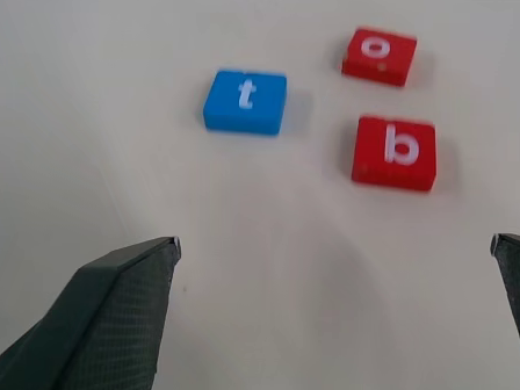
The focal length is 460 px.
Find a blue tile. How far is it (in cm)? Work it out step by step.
Pixel: (245, 101)
Edge pixels: (206, 98), (285, 105)
Size in the image = √((285 - 206)² + (105 - 98)²) = 79 px
Actual size ≈ 3.3 cm
Depth = focal length × actual size / size in the image = 460 × 3.3 / 79 = 19.2 cm
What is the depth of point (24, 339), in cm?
6.5
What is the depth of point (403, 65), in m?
0.213
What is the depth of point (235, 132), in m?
0.196
